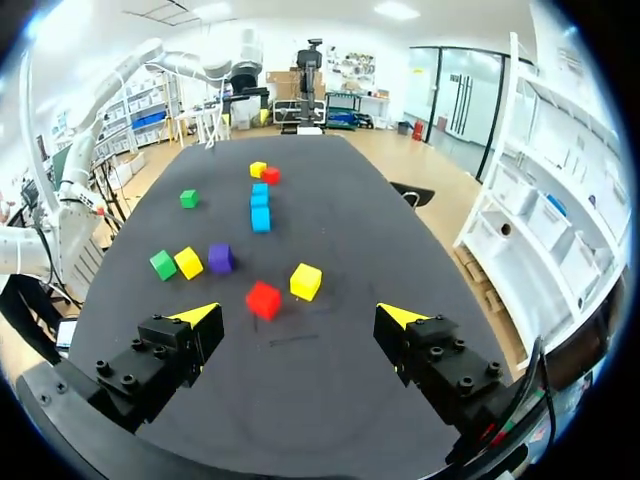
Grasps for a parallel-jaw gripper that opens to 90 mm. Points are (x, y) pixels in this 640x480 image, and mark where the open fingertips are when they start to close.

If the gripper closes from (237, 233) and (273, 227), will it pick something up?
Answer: No

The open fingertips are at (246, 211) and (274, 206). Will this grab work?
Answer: Yes

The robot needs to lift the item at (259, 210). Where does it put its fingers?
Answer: [[247, 211], [274, 207]]

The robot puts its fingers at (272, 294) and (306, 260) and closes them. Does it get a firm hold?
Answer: No

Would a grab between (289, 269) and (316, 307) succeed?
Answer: Yes

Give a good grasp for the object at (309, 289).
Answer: [[288, 278], [324, 293]]

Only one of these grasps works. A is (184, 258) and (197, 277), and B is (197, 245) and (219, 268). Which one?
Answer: A

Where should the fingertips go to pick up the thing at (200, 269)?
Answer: [[180, 287], [207, 251]]

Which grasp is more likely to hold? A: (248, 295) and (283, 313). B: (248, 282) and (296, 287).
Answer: A

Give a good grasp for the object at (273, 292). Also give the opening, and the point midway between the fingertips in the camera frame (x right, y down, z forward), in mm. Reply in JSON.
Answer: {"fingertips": [[235, 310], [295, 298]], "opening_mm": 78, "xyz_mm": [-51, 90, 250]}

